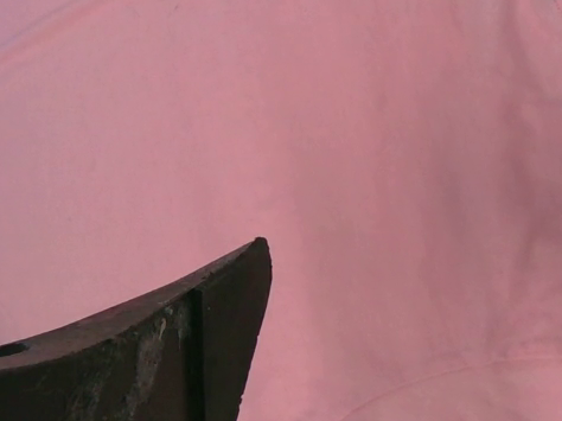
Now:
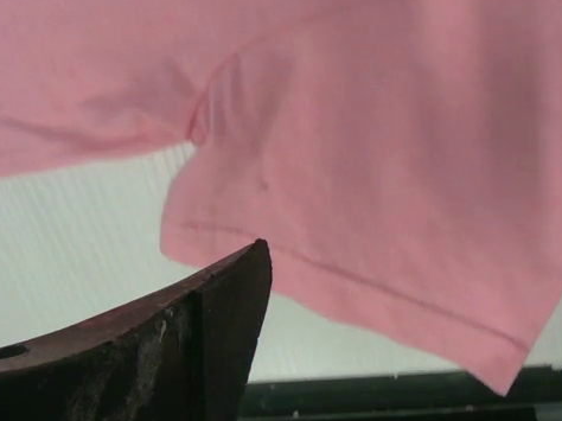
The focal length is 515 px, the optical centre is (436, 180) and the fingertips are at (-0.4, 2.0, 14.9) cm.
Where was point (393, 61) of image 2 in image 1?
[444, 419]
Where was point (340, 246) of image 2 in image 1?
out of view
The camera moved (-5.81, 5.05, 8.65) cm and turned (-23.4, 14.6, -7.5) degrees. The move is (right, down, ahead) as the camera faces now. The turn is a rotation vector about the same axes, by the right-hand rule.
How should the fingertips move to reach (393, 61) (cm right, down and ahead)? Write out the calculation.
Same point in image 1: (444, 419)
Lens distortion: small
Corrected for the turn = (444, 419) rotated by (23.4, -14.6, 7.5) degrees = (298, 187)
Disparity in y = 187 - 61 = 126 px
Pixels from centre = 187 - 180 = 7 px
Depth = (focal length * move down - pixels from centre * move ahead) / disparity = (515 * 5.05 - 7 * 8.65) / 126 = (2600.75 - 60.55) / 126 = 2540.2 / 126 = 20.2 cm
Right of the camera = (x - centre x) * depth / focal length = (393 - 436) * 20.2 / 515 = -1.7 cm
Down from the camera = (y - centre y) * depth / focal length = (61 - 180) * 20.2 / 515 = -4.7 cm
From the fingertips = (right, down, depth) - fingertips = (-1.7, -4.7, 20.2) - (-0.4, 2.0, 14.9) = (-1.3, -6.7, 5.3) cm
If I closed now, would that point be between the fingertips? no
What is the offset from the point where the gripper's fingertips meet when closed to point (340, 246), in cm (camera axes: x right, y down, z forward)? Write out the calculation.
Same point in image 1: out of view, so can't triangulate
Depth by eye ~ 22.0 cm
Right of the camera = (x - centre x) * depth / focal length = (340 - 436) * 22.0 / 515 = -4.1 cm
Down from the camera = (y - centre y) * depth / focal length = (246 - 180) * 22.0 / 515 = 2.8 cm
From the fingertips = (right, down, depth) - fingertips = (-4.1, 2.8, 22.0) - (-0.4, 2.0, 14.9) = (-3.7, 0.8, 7.1) cm
If I closed now, would that point be between the fingertips? no
